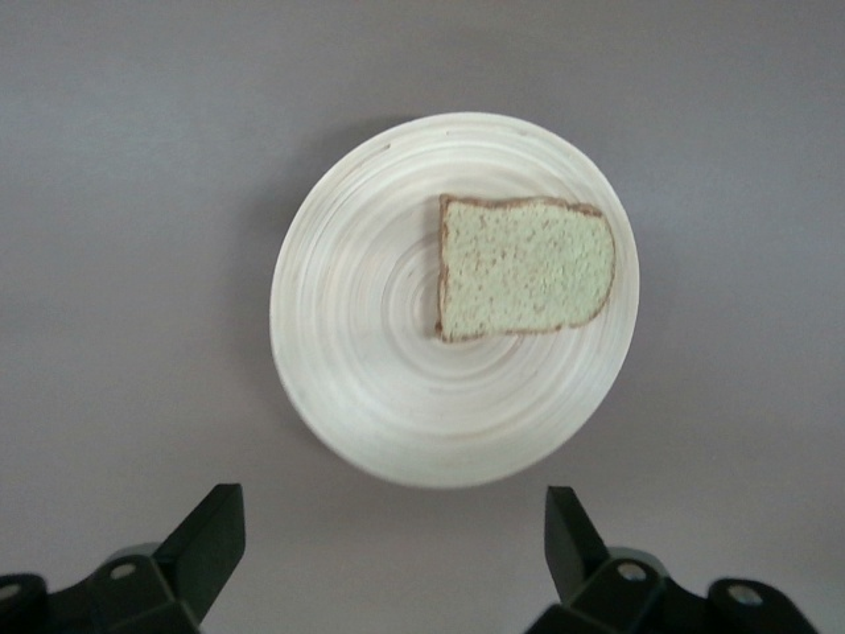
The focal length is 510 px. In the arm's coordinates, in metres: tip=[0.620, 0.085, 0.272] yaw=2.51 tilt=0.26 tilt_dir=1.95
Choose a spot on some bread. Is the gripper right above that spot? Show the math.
Bread: at (527, 268)
Going straight down, the gripper lands at: (342, 333)
Offset right in the image ≈ 0.147 m
Offset up in the image ≈ 0.046 m
Image right, in the arm's axes = (cos(yaw), sin(yaw)) = (cos(2.51), sin(2.51)) = (-0.807, 0.590)
Image up, in the arm's axes = (-sin(yaw), cos(yaw)) = (-0.590, -0.807)
Move = offset right · image right + offset up · image up = 0.147 · (-0.807, 0.590) + 0.046 · (-0.590, -0.807) = (-0.146, 0.050) m
Goal = tip + move = (0.620, 0.085) + (-0.146, 0.050) = (0.474, 0.135) m
Distance to move = √((-0.146)² + 0.050²) = 0.154 m
Lined up (within 0.02 m)? 0.154 ≥ 0.02, so no
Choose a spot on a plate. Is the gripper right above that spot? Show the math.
Plate: at (370, 332)
Going straight down, the gripper lands at: (342, 333)
Offset right in the image ≈ 0.023 m
Offset up in the image ≈ -0.002 m
Image right, in the arm's axes = (cos(yaw), sin(yaw)) = (cos(2.51), sin(2.51)) = (-0.807, 0.590)
Image up, in the arm's axes = (-sin(yaw), cos(yaw)) = (-0.590, -0.807)
Move = offset right · image right + offset up · image up = 0.023 · (-0.807, 0.590) + (-0.002) · (-0.590, -0.807) = (-0.017, 0.015) m
Goal = tip + move = (0.620, 0.085) + (-0.017, 0.015) = (0.603, 0.100) m
Distance to move = √((-0.017)² + 0.015²) = 0.023 m
Lined up (within 0.02 m)? 0.023 ≥ 0.02, so no
